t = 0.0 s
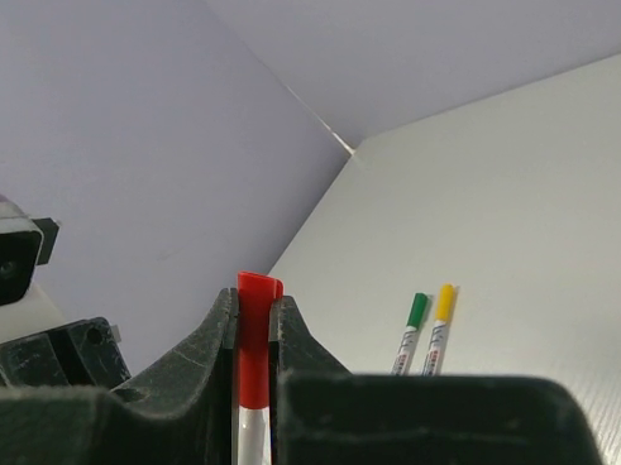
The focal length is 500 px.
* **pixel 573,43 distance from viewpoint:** 57.5 cm.
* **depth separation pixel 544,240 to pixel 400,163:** 31.0 cm.
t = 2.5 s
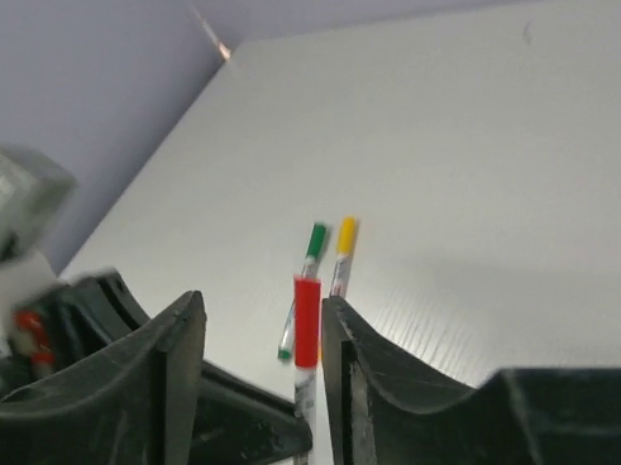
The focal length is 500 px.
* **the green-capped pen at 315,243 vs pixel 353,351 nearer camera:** Pixel 353,351.
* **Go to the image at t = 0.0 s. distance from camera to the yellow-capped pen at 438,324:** 45.6 cm.
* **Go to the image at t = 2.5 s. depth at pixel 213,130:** 70.7 cm.
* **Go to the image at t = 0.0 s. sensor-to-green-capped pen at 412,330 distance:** 47.7 cm.
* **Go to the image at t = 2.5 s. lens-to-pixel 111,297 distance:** 21.7 cm.
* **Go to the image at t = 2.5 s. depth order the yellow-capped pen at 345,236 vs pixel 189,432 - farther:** The yellow-capped pen at 345,236.
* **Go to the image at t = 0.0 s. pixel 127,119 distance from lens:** 76.8 cm.
